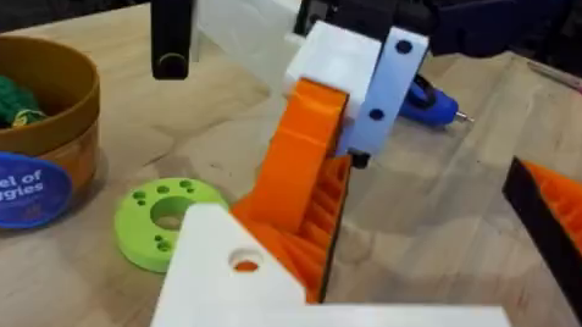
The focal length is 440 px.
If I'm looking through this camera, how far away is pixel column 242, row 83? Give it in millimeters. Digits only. 548
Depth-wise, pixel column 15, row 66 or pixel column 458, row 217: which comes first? pixel column 15, row 66
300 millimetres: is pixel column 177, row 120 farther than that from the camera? Yes.
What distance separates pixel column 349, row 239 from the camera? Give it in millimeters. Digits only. 379
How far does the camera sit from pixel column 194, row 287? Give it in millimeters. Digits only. 78
